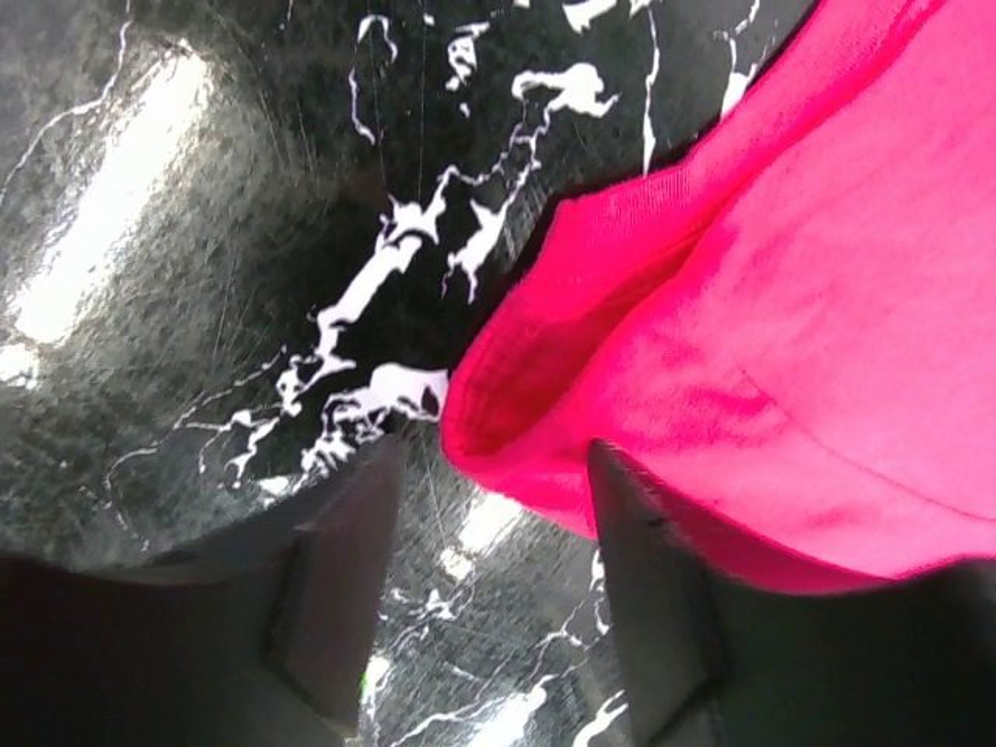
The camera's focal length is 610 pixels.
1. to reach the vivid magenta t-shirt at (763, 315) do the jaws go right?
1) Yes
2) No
1)
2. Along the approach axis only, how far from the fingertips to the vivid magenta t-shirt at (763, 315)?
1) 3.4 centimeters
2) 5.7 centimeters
1)
